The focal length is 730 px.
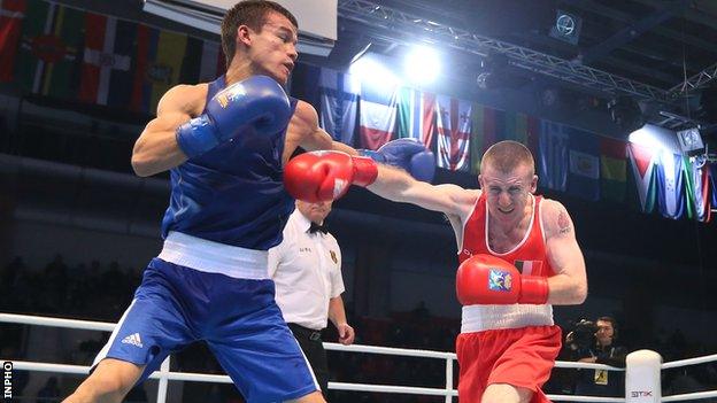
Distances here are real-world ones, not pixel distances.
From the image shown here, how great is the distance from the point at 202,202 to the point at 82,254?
26.5 ft

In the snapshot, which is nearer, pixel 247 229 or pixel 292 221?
pixel 247 229

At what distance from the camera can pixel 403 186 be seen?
2.38 m

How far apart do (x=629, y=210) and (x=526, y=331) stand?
389 inches

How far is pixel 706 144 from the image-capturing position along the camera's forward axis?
9.94 metres

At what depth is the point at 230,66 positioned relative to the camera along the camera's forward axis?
212 centimetres

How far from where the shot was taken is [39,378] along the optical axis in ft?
23.8

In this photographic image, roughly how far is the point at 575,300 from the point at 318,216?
1368 millimetres

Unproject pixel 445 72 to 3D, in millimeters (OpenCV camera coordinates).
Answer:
(1130, -1676, 9469)

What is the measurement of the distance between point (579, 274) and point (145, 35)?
6.38m

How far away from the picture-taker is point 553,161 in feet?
30.9

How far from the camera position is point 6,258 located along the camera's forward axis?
832 centimetres

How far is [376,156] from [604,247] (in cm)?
1033

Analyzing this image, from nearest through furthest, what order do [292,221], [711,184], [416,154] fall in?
[416,154], [292,221], [711,184]

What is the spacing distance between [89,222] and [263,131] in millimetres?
8149

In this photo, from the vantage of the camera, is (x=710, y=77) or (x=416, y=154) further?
(x=710, y=77)

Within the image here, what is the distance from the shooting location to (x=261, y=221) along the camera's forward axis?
1.96m

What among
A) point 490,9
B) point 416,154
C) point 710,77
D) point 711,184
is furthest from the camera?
point 711,184

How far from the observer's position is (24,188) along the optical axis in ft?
28.1

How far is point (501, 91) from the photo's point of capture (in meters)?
10.3

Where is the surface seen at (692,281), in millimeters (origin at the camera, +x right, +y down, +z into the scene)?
(6090, 1467, 13266)

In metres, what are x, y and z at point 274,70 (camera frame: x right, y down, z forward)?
(-0.24, -0.37, 2.04)

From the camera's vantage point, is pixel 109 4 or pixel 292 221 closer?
pixel 292 221
